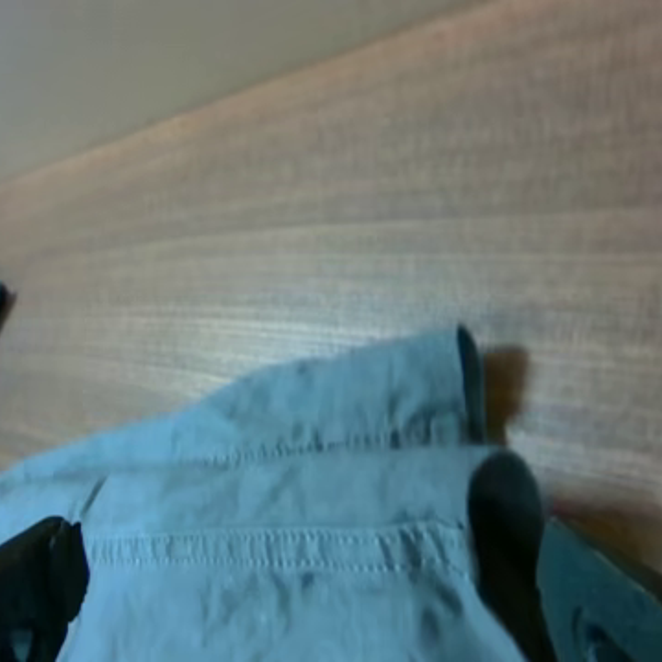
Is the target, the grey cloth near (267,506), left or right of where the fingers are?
left
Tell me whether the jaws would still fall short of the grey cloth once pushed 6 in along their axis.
no
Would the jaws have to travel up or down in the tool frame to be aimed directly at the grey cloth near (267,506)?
down
